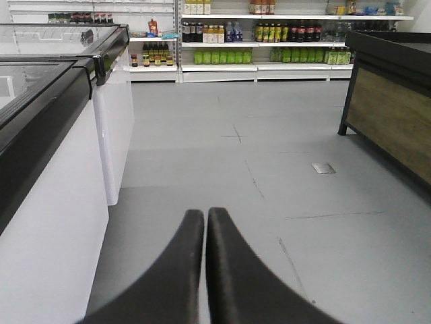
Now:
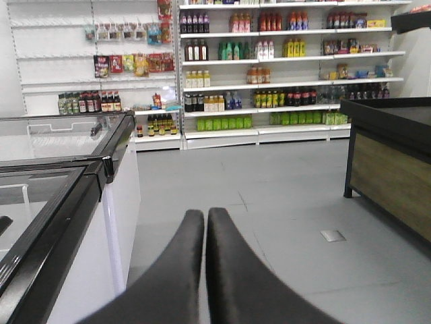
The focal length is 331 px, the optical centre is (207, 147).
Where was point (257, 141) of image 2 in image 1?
[255, 78]
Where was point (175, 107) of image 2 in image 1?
[172, 36]
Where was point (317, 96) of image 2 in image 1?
[322, 32]
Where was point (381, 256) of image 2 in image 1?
[368, 188]
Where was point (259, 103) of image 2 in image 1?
[261, 36]
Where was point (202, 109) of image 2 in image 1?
[200, 40]
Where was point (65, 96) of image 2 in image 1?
[55, 17]
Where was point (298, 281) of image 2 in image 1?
[286, 206]
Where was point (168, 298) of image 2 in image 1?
on the gripper
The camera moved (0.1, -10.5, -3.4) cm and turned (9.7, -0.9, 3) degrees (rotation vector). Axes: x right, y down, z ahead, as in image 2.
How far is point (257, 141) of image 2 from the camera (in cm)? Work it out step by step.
Same point in image 1: (255, 78)
Lens distortion: small
With the camera's turn undone = (255, 78) rotated by (-9.7, 0.9, -3) degrees = (257, 132)
Disparity in y = 132 − 141 = -9 px, too small to triangulate
Depth by eye ≈ 401.4 cm
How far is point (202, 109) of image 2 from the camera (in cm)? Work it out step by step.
Same point in image 1: (200, 40)
Lens distortion: small
With the camera's turn undone = (200, 40) rotated by (-9.7, 0.9, -3) degrees = (201, 100)
Disparity in y = 100 − 109 = -9 px, too small to triangulate
Depth by eye ≈ 399.7 cm
